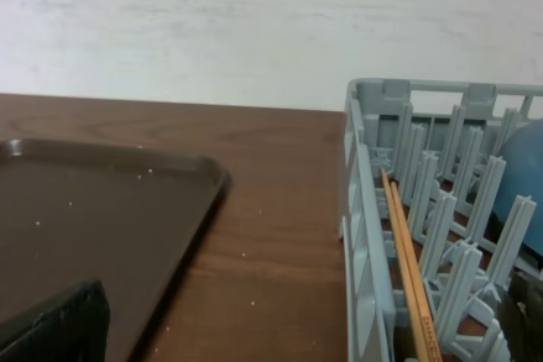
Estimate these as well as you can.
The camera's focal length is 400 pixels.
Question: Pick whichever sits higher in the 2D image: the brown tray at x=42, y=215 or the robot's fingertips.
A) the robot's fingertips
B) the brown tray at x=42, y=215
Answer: B

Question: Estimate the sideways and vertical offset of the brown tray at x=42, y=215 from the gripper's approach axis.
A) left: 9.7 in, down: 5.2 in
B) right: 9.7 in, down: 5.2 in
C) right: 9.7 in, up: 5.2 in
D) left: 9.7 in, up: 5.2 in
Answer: A

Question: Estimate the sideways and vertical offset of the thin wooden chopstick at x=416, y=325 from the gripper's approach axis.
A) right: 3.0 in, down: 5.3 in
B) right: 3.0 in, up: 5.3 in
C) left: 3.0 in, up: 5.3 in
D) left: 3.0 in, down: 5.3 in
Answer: A

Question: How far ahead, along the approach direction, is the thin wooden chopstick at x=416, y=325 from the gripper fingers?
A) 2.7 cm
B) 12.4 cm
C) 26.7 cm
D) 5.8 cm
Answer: B

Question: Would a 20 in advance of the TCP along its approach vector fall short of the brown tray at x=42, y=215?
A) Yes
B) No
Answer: B

